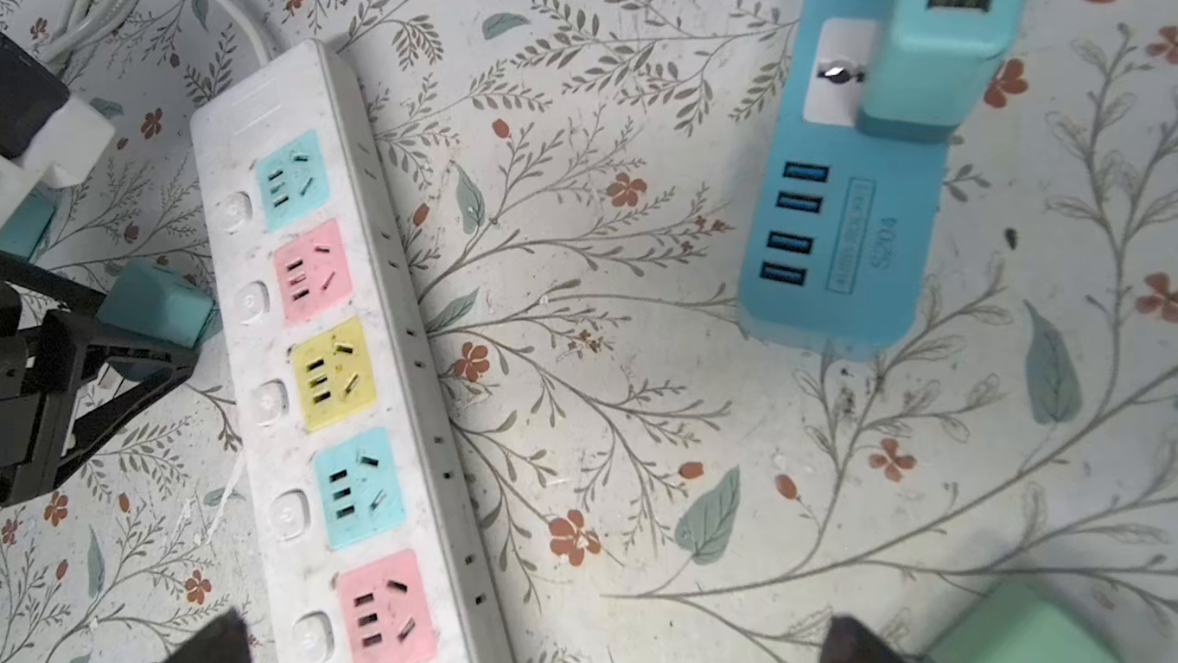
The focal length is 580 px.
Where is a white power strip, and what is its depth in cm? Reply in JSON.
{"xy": [357, 430], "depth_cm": 21.9}
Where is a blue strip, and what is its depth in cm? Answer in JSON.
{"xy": [850, 169], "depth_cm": 17.7}
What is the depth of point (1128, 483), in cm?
16.6
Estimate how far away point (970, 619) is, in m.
0.165
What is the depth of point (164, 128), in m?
0.328
